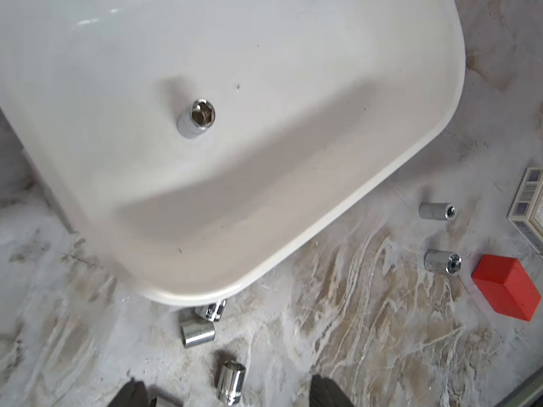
Q: Left or right: in which direction does the small chrome socket @ (443, 262) need to move to be horizontally centred, with the camera kept still?
A: left
Q: To get the small chrome socket @ (443, 262) over to the short socket @ (231, 378), would it have to go right or left in the image?
A: left
Q: Assess: does a 10 centimetres forward motion of the gripper take the fingertips past the small chrome socket @ (443, 262)? Reply YES or NO.
A: NO
